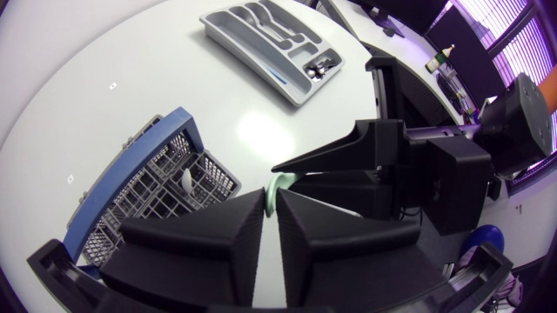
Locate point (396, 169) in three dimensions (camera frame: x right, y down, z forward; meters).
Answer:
(0.083, 0.018, 0.110)

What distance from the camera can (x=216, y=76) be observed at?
429 mm

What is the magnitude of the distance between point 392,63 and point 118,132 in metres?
0.44

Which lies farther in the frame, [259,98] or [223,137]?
[259,98]

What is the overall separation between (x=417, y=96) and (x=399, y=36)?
1.03 meters

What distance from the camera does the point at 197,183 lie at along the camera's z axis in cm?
21.2

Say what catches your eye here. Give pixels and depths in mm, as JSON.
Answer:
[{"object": "drawer tray", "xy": [271, 43], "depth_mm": 457}]

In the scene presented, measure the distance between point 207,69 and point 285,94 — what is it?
0.19m

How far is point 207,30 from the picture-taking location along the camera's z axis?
17.88 inches

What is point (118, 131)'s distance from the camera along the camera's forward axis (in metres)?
0.31

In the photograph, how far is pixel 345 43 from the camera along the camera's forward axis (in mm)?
669

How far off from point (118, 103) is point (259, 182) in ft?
1.15

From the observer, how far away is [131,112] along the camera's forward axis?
0.34 meters

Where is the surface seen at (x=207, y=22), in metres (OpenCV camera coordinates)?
(-0.161, -0.308, 0.422)

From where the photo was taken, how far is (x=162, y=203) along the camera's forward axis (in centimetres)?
19.3

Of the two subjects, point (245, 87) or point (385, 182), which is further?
point (245, 87)

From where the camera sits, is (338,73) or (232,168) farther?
(338,73)

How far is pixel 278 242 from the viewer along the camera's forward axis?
322mm
